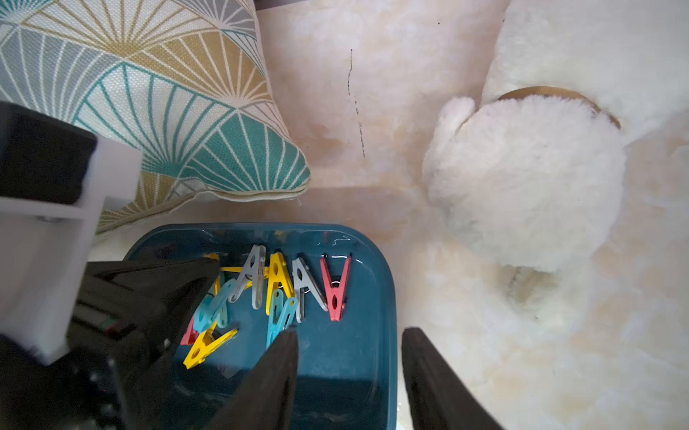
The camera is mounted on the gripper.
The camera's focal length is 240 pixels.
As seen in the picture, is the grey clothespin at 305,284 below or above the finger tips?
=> Above
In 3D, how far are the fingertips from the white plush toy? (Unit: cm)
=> 21.1
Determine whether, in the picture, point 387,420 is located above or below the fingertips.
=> Below
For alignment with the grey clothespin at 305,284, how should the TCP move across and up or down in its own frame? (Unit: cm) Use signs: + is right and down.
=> -4.2, 7.8
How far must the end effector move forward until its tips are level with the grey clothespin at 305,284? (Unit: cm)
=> 12.0
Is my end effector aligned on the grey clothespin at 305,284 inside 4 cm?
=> No
